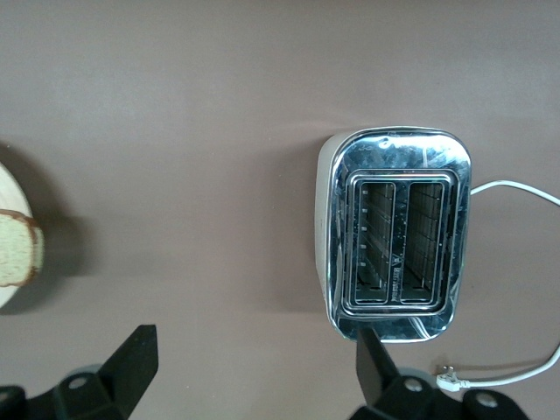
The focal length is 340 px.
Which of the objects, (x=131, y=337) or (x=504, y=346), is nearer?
(x=131, y=337)

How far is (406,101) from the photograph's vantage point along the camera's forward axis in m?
0.509

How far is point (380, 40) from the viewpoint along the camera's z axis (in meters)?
0.492

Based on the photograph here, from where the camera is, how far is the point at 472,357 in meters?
0.599

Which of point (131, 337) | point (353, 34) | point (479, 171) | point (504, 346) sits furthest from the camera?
point (504, 346)

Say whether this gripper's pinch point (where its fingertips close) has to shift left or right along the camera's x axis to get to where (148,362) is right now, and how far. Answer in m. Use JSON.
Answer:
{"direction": "left", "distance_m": 0.046}

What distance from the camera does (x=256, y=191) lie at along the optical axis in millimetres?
540

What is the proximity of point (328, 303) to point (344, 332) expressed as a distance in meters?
0.039

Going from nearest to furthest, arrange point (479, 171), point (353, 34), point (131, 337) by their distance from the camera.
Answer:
point (131, 337) → point (353, 34) → point (479, 171)

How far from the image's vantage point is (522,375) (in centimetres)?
60.3

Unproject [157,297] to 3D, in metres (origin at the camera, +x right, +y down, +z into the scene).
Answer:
(-0.215, 0.149, 0.580)

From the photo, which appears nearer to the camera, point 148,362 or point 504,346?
point 148,362

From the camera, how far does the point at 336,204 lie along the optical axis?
0.363 metres

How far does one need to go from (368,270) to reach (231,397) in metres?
0.381

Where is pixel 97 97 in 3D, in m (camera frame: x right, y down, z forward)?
(-0.281, -0.173, 0.511)

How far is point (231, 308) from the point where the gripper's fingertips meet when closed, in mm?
439

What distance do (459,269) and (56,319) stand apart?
2.118 feet

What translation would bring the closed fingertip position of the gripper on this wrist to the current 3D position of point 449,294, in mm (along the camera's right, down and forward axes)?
(201, 35, 219)

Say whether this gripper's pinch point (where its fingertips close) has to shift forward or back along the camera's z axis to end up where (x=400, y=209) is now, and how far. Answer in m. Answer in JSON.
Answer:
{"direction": "forward", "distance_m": 0.197}

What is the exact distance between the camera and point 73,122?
0.519 metres

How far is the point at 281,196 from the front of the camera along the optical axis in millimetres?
541

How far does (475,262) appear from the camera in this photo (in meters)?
0.561

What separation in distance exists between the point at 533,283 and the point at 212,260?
0.544m

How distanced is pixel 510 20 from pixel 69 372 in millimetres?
925

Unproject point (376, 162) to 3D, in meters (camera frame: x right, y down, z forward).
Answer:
(0.098, -0.051, 0.350)

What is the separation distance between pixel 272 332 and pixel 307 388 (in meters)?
0.130
